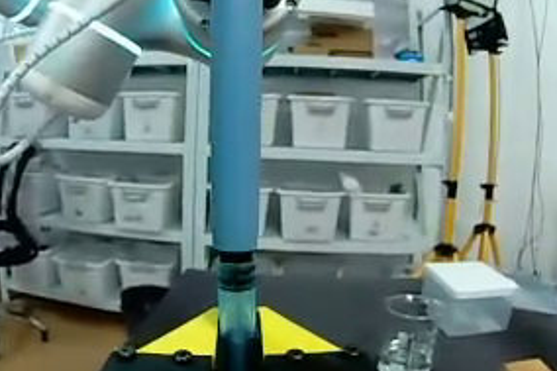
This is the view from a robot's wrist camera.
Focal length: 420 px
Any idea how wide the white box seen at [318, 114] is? Around 0.248 m
